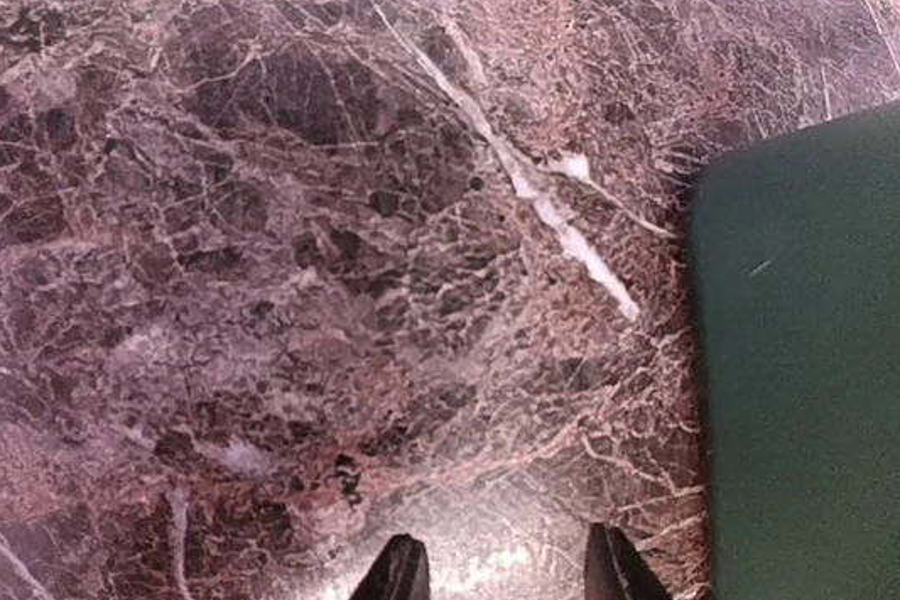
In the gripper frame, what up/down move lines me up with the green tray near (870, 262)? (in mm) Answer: Up: 39 millimeters.
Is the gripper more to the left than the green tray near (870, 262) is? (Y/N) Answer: Y.
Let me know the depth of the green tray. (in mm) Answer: About 104 millimeters.
